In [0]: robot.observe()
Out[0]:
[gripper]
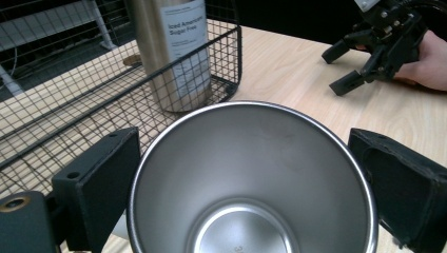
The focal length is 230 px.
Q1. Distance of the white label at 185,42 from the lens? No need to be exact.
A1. 10 inches

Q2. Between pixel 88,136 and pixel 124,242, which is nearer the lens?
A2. pixel 124,242

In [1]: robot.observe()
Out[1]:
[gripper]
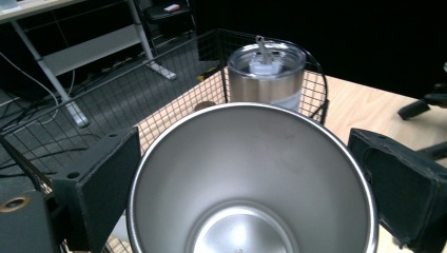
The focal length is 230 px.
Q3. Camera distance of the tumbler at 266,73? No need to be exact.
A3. 9 inches

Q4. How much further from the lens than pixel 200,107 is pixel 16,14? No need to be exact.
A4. 24 inches

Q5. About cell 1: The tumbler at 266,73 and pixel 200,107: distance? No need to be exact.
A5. 11 inches

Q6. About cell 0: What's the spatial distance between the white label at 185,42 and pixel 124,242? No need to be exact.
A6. 8 inches

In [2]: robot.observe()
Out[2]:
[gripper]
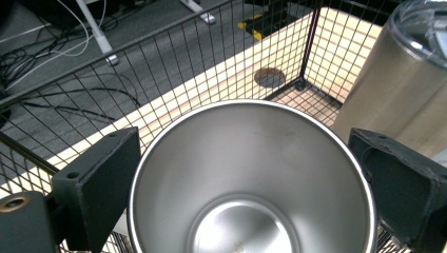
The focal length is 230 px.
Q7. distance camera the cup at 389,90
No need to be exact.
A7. 5 inches

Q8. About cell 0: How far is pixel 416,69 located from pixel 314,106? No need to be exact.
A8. 6 inches

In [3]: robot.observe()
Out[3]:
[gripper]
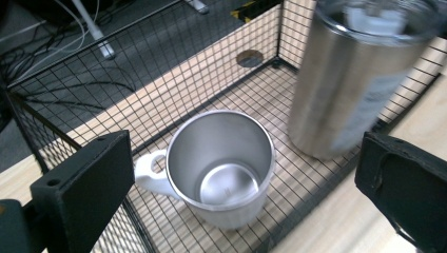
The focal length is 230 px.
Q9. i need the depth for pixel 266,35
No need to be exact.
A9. 17 inches

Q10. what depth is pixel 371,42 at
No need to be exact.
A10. 6 inches

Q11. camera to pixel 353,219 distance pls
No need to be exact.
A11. 10 inches

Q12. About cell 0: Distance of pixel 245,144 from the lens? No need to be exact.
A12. 4 inches

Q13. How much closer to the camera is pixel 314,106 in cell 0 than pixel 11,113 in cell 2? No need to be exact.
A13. 36 inches

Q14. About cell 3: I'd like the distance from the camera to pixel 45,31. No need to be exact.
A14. 67 inches

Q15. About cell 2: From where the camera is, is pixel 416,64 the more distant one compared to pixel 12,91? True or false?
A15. false

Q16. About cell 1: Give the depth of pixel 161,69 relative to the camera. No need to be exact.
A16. 77 inches

